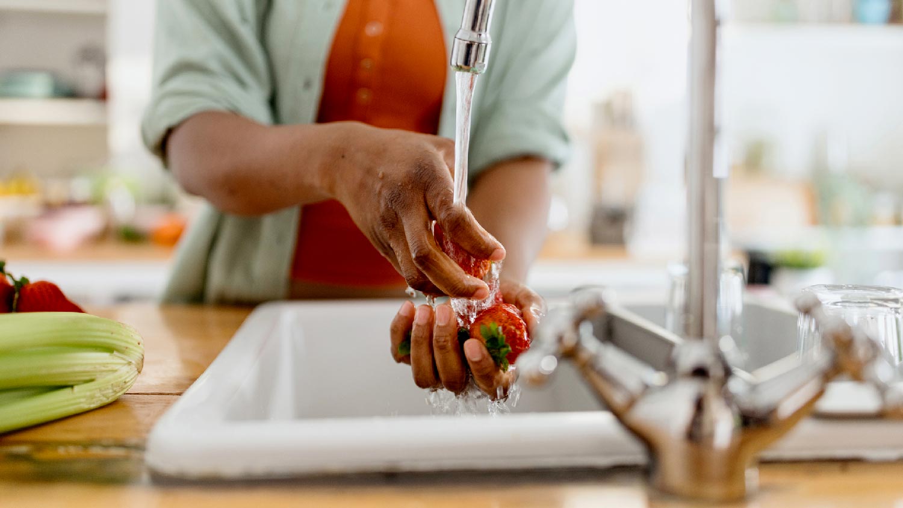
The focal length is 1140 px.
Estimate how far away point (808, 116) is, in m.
2.629
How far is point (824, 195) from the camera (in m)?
2.431
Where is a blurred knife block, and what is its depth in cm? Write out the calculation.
Pixel: (615, 169)
Edge pixels: (610, 243), (619, 93)
Apparent size = √((619 - 610)² + (243 - 93)²) = 150 px
True size ≈ 31.1 cm
Depth = focal length · true size / apparent size = 1140 · 31.1 / 150 = 236.4 cm
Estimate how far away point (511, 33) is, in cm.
115.9
